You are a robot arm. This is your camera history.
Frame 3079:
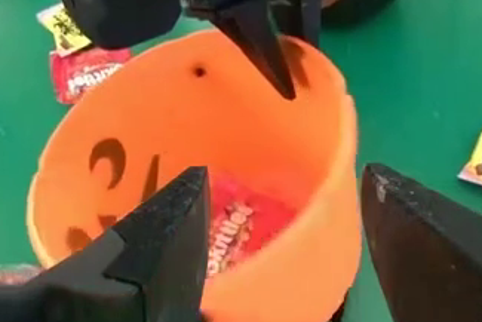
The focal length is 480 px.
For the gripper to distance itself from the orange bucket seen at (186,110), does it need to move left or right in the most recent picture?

Right.

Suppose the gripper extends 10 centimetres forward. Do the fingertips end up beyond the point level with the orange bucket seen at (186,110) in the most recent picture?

No.

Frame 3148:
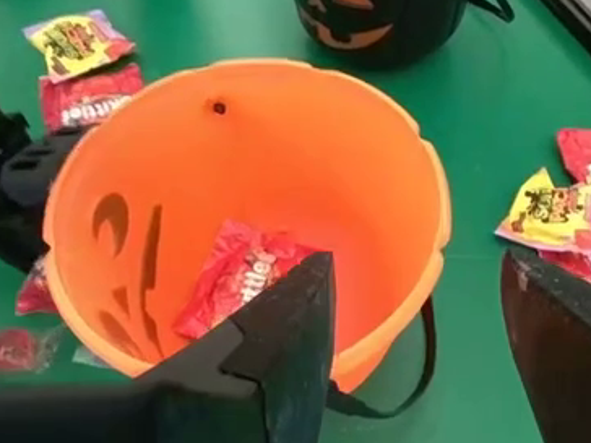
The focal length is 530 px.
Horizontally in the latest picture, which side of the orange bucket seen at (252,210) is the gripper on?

Right.

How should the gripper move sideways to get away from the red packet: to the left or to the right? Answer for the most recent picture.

Right.

